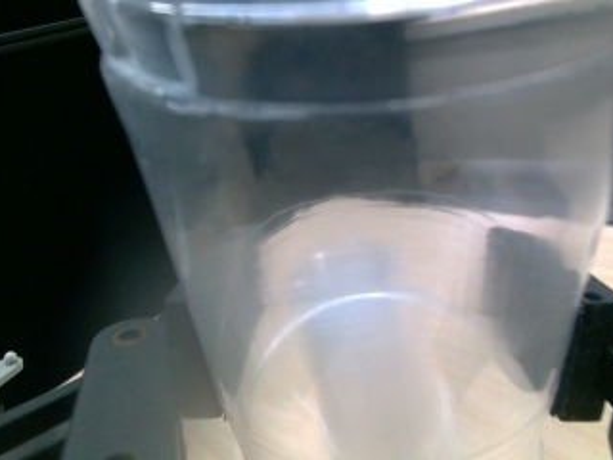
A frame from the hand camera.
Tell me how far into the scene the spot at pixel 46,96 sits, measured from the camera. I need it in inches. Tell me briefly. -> Depth: 43.6 inches.
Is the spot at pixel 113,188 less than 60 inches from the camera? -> Yes
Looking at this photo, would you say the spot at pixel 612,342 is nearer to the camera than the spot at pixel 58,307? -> Yes
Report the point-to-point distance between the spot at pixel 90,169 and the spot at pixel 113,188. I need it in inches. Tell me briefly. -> The distance is about 3.1 inches.
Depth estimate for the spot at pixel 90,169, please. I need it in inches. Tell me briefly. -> Somewhere near 47.2 inches.
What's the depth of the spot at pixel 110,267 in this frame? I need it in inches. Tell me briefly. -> That's 48.5 inches.
